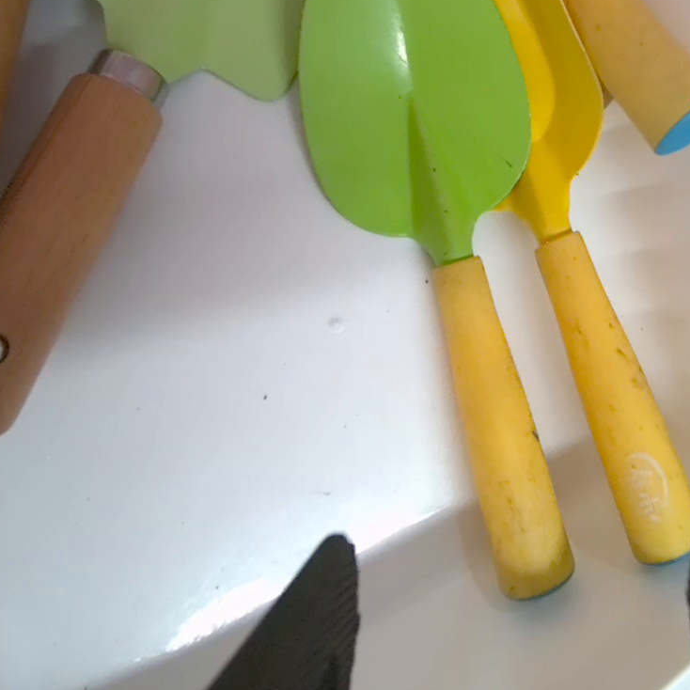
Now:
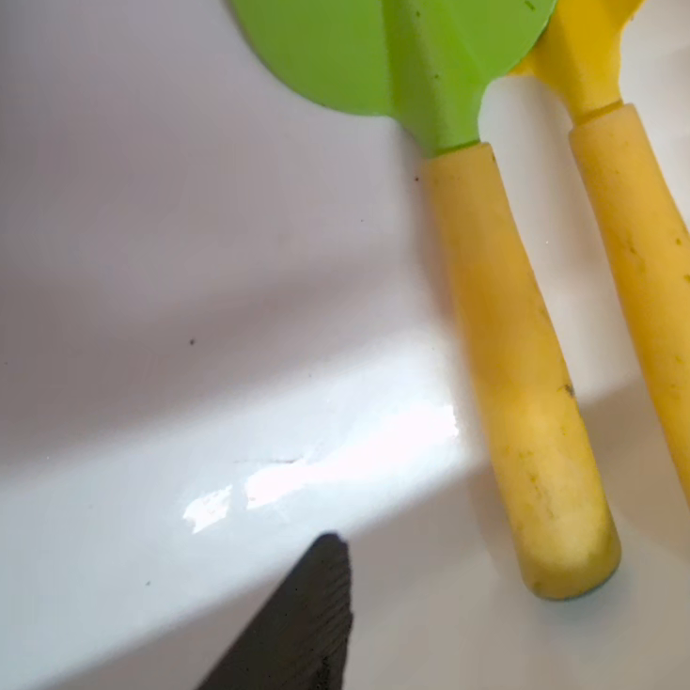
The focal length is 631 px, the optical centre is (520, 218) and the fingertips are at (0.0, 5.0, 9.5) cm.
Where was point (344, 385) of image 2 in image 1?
[370, 434]
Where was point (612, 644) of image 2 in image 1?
[567, 639]
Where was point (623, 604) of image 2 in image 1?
[577, 608]
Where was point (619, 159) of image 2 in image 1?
[570, 268]
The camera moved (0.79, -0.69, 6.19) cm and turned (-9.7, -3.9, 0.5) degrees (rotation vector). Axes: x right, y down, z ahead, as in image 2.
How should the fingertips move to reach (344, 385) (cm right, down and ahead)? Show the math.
Same point in image 1: (370, 434)
Lens distortion: small
Corrected for the turn = (370, 434) rotated by (9.7, 3.9, -0.5) degrees = (421, 319)
Disparity in x = 421 - 344 = 77 px
Pixels from centre = 421 - 520 = -99 px
Depth = (focal length · move right - pixels from centre · move ahead) / disparity = (631 · 0.79 - (-99) · 6.19) / 77 = (498.49 - (-612.81)) / 77 = 1111.3 / 77 = 14.4 cm
Right of the camera ≈ -4.0 cm
Down from the camera ≈ 3.6 cm
From the fingertips = (right, down, depth) - fingertips = (-4.0, 3.6, 14.4) - (0.0, 5.0, 9.5) = (-4.0, -1.4, 4.9) cm
Is that point where the fingertips would close? no
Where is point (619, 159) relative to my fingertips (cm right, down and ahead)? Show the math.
Same point in image 1: (570, 268)
Lens distortion: small
Corrected for the turn = (570, 268) rotated by (9.7, 3.9, -0.5) degrees = (614, 160)
Disparity in x = 614 - 619 = -5 px, too small to triangulate
Estimated depth ≈ 13.9 cm
Right of the camera = (x - centre x) · depth / focal length = (619 - 520) · 13.9 / 631 = 2.2 cm
Down from the camera = (y - centre y) · depth / focal length = (159 - 218) · 13.9 / 631 = -1.3 cm
From the fingertips = (right, down, depth) - fingertips = (2.2, -1.3, 13.9) - (0.0, 5.0, 9.5) = (2.2, -6.3, 4.4) cm
Is that point where the fingertips would close? no
